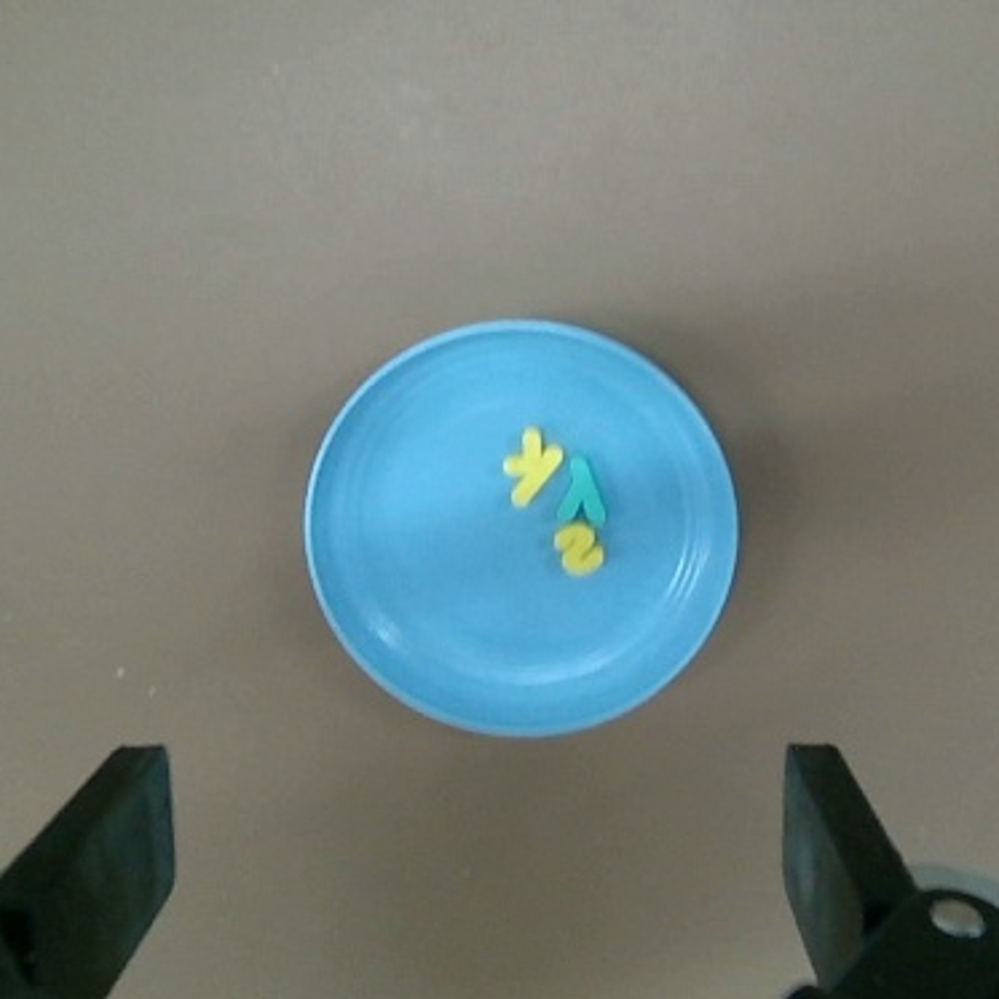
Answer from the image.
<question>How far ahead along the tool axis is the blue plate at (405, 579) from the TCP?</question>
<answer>About 32.6 centimetres</answer>
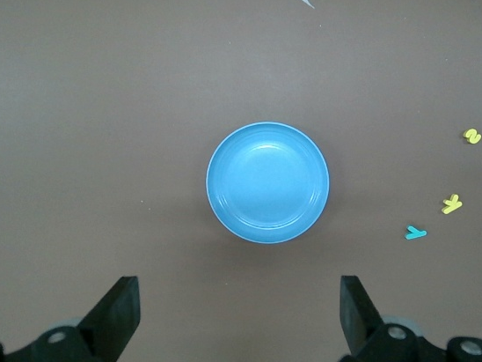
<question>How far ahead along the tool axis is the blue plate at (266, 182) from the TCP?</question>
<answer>About 40.1 centimetres</answer>
